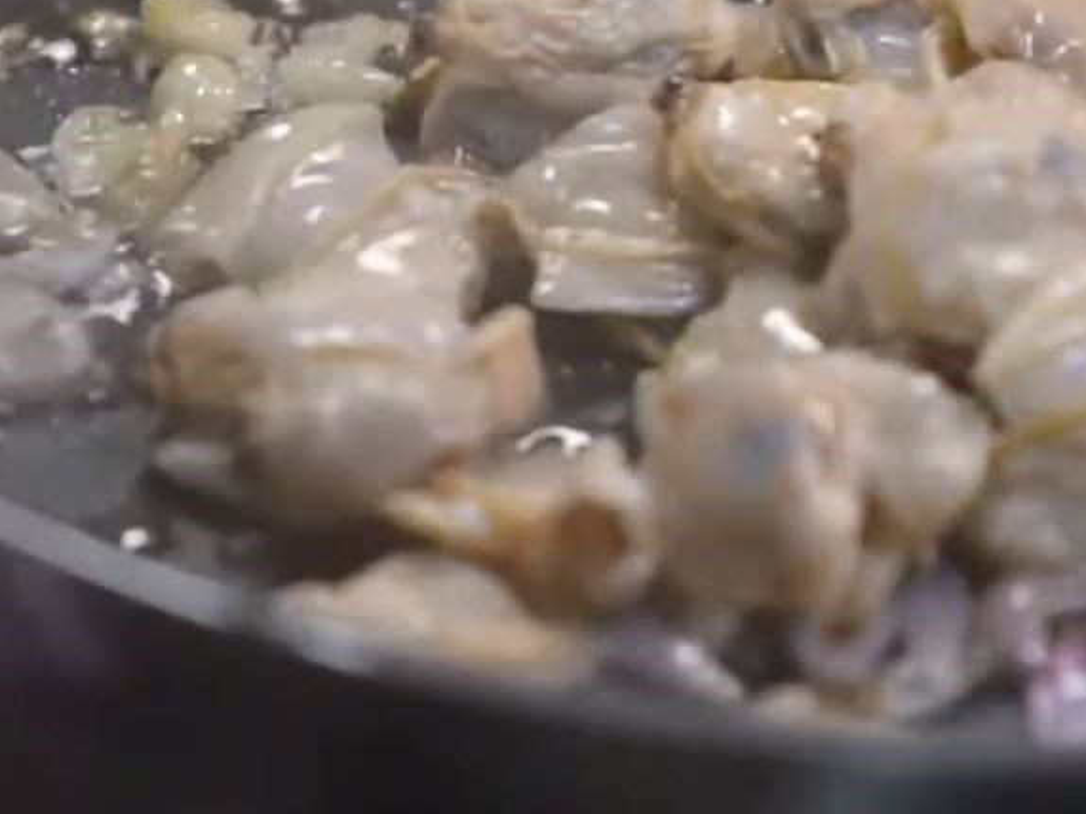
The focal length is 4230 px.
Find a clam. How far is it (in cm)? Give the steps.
Location: (444, 617)
Opposite edges: (288, 590), (588, 655)
Size in pixels = √((588 − 288)² + (655 − 590)²) = 307 px
True size ≈ 2.3 cm
Distance = focal length × true size ÷ size in pixels = 4230 × 2.3 ÷ 307 = 31.7 cm
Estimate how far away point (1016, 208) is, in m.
0.33
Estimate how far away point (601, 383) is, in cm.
34.6
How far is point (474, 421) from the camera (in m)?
0.33
